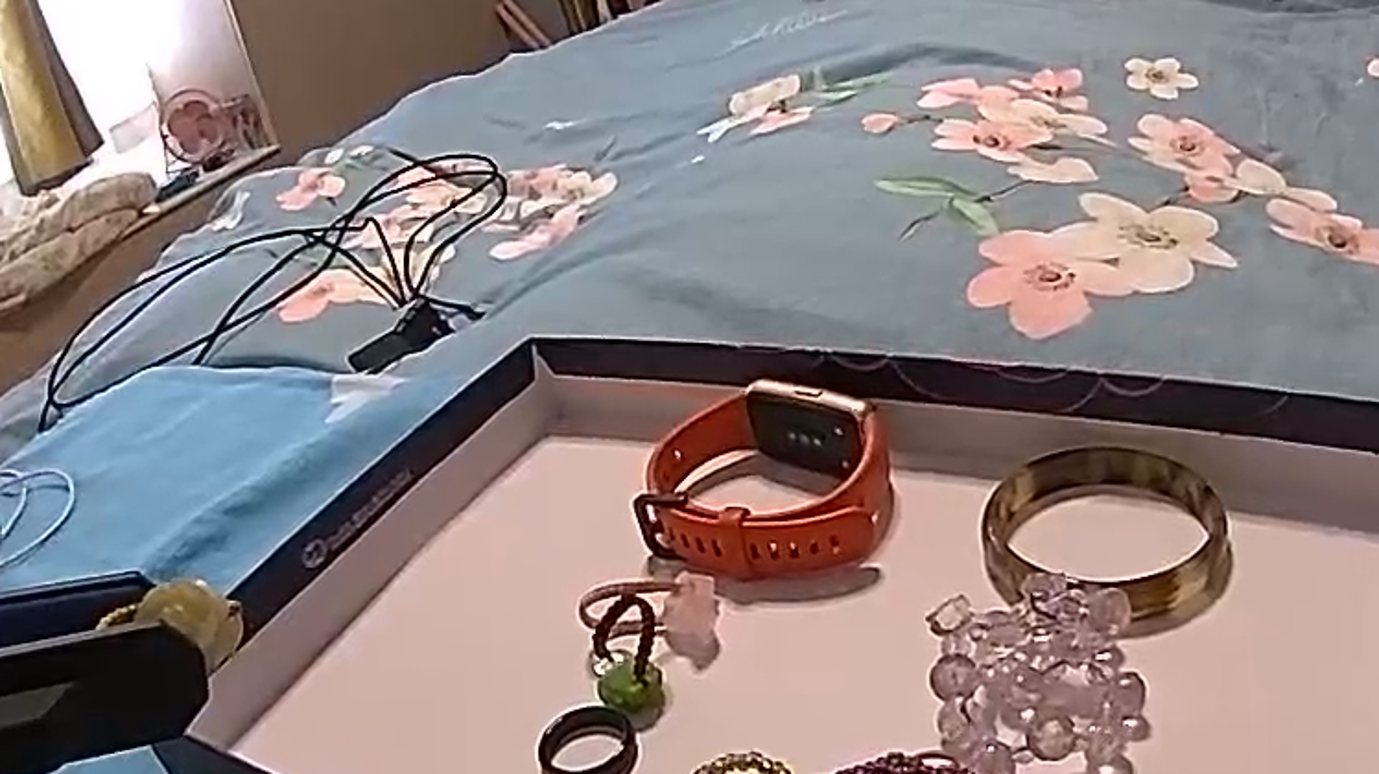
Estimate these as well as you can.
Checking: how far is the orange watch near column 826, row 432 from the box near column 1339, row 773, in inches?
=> It's about 6.5in.
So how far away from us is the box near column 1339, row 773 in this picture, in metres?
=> Close to 0.202m.
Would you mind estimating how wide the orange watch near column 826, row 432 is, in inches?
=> Around 2.7in, I'd say.
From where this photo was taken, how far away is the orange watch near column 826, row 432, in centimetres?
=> Looks like 31.2cm.
